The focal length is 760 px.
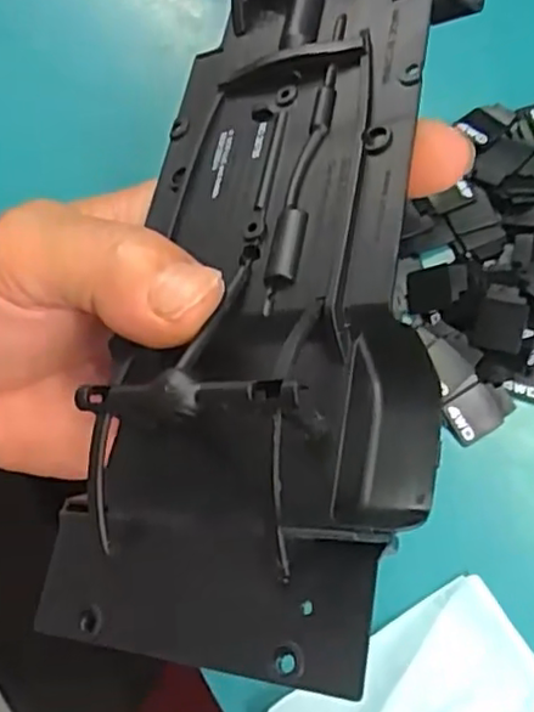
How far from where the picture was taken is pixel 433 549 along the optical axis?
0.215 meters

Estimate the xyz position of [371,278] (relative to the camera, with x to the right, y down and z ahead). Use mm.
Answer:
(20, -15, 147)

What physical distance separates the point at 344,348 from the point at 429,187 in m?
0.042

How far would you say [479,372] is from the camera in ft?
0.721

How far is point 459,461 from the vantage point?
220 millimetres

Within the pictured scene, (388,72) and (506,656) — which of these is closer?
(388,72)

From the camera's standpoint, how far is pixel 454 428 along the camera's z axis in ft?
0.727

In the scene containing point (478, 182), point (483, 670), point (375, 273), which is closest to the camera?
point (375, 273)

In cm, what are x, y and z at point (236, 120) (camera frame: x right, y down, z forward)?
(-0.8, -5.9, 18.8)

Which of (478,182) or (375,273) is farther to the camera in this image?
(478,182)

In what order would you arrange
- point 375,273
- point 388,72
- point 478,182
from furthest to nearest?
point 478,182 → point 388,72 → point 375,273

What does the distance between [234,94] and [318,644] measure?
0.132 meters

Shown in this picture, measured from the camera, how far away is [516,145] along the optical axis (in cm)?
24.1

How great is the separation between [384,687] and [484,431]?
0.246 feet

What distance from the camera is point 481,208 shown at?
23.7 centimetres

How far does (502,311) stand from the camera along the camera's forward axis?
217 mm

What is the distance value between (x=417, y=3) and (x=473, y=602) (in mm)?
155

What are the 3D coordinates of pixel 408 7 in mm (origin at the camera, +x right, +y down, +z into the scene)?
(33, -82, 176)

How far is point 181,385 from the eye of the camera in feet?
0.462

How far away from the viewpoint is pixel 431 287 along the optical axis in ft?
0.751

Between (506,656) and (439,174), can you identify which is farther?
(506,656)

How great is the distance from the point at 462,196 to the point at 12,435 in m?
0.152

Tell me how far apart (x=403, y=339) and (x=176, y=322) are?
0.146ft
